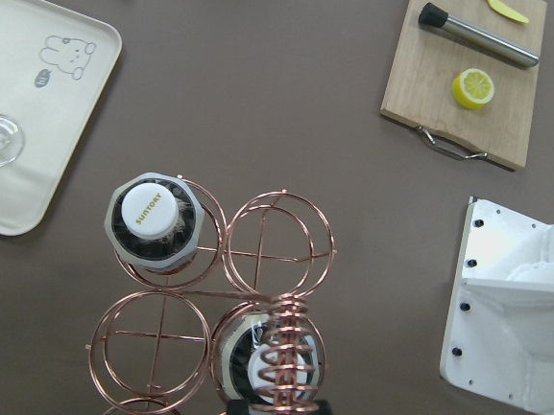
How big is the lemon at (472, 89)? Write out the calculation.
Physical span ~ 6.6 cm
Edges: (457, 102), (489, 75)
Span in pixels = sqrt((489 - 457)**2 + (102 - 75)**2) = 42 px
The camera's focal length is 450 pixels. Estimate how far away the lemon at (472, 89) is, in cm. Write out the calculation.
Depth = focal length * physical span / span in pixels = 450 * 6.6 / 42 = 70.7 cm
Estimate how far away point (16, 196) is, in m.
0.539
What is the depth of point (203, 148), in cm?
60.5
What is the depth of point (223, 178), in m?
0.599
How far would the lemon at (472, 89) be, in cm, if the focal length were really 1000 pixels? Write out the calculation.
Depth = focal length * physical span / span in pixels = 1000 * 6.6 / 42 = 157.1 cm
